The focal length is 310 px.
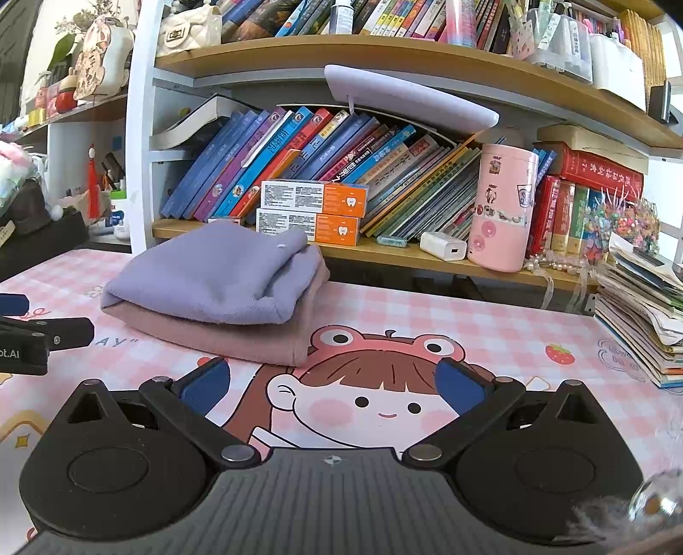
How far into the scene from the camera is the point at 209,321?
0.715 ft

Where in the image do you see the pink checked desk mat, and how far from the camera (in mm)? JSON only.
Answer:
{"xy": [470, 325], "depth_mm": 320}

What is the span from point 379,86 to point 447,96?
7.7 cm

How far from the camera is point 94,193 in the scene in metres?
0.476

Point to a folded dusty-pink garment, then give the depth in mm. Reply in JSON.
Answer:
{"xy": [239, 337], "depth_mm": 232}

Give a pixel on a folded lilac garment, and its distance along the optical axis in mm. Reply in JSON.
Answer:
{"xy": [214, 273], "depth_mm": 252}

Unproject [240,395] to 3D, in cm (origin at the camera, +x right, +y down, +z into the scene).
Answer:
(-6.1, 7.7, 20.5)

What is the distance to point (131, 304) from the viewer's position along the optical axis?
0.243 m

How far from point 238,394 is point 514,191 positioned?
37.1 cm

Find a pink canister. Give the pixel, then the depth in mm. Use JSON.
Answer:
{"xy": [504, 209], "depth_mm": 346}

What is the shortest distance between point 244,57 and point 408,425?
19.87 inches

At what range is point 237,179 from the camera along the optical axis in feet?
1.566

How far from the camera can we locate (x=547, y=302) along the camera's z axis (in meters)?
0.373

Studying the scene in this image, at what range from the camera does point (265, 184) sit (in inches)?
16.38

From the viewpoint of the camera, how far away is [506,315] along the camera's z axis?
34.7cm

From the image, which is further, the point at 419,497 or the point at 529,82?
the point at 529,82

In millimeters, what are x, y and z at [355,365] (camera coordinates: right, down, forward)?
(21, 64, 248)

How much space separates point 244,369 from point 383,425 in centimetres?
11.2

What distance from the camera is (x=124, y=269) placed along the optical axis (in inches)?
9.93

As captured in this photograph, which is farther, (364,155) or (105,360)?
(364,155)

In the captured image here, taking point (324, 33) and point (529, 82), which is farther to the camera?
point (324, 33)
